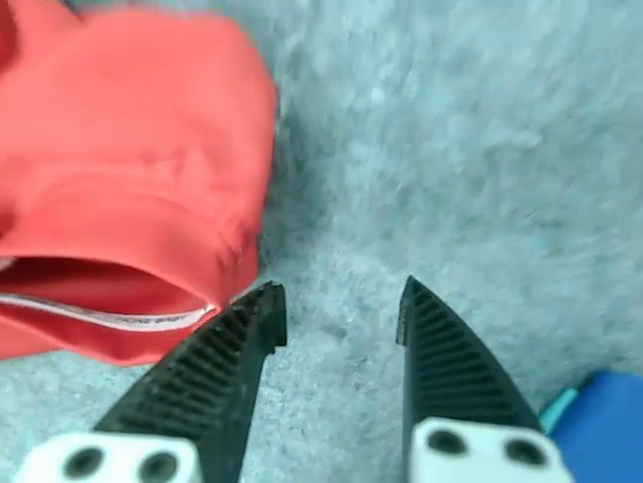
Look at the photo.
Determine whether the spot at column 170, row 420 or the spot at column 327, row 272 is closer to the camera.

The spot at column 170, row 420.

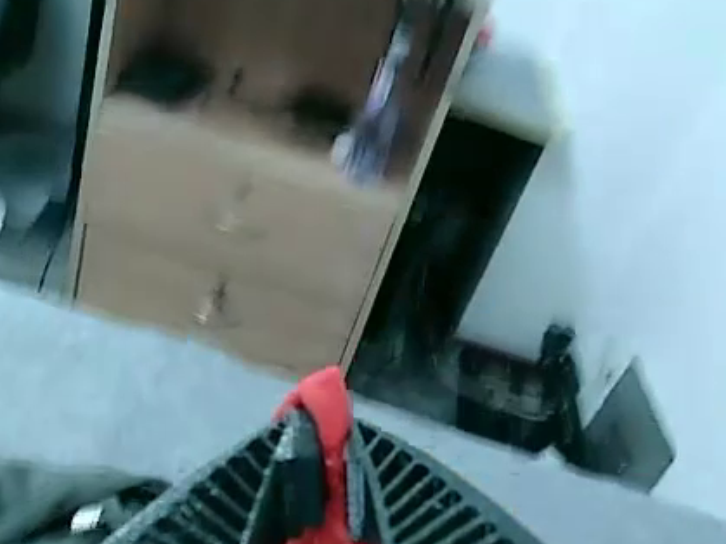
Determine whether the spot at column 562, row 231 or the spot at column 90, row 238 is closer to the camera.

The spot at column 90, row 238.

